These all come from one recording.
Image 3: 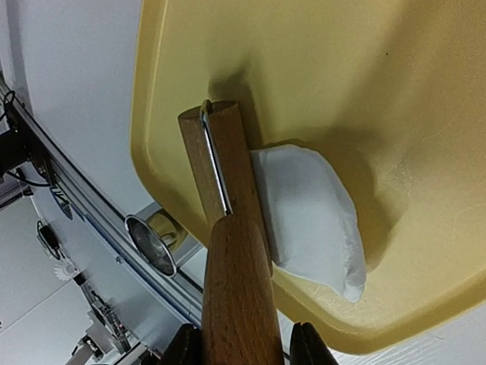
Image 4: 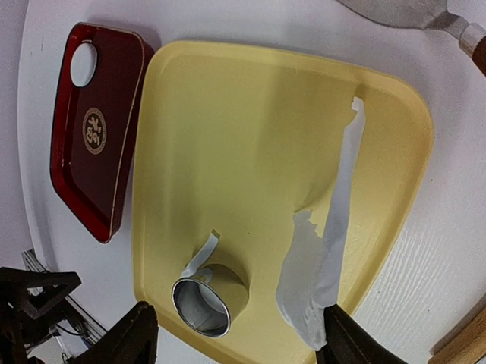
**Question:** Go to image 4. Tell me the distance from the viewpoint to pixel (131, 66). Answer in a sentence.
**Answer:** That's 8.9 inches.

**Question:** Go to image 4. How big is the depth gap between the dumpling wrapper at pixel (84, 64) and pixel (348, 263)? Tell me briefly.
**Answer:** By about 3.1 inches.

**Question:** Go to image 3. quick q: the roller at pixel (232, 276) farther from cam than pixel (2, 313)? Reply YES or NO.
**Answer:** NO

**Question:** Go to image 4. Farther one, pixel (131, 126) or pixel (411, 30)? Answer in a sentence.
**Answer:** Pixel (131, 126) is deeper.

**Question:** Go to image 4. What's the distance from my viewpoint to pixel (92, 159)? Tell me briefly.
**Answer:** About 11.3 inches from the camera.

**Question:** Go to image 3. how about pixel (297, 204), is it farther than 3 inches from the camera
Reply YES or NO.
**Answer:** YES

